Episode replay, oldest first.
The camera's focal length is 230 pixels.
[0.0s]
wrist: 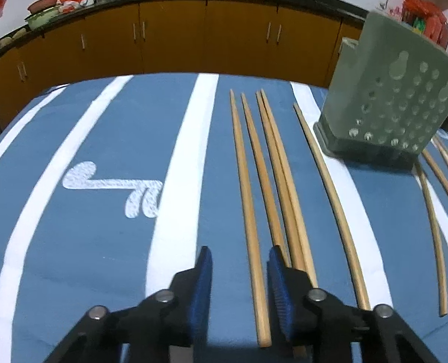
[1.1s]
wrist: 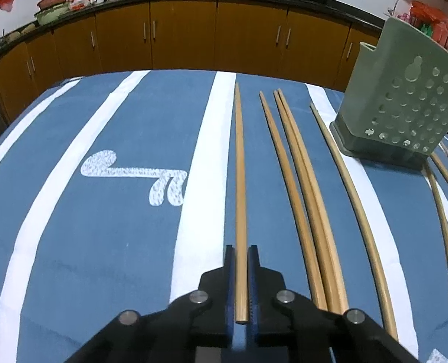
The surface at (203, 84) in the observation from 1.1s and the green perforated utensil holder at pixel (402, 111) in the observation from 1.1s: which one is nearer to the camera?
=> the green perforated utensil holder at pixel (402, 111) in the observation from 1.1s
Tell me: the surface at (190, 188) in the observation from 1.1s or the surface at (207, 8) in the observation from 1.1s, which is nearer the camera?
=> the surface at (190, 188) in the observation from 1.1s
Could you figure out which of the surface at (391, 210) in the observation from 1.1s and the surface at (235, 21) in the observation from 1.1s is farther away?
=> the surface at (235, 21) in the observation from 1.1s
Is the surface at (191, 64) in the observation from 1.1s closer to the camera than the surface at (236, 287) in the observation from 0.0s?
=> nope
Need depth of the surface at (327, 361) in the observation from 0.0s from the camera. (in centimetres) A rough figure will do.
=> 4 cm
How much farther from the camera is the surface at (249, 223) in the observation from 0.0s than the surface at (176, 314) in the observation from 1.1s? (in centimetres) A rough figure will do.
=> 8 cm
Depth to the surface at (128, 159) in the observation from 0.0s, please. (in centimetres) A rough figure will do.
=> 19 cm
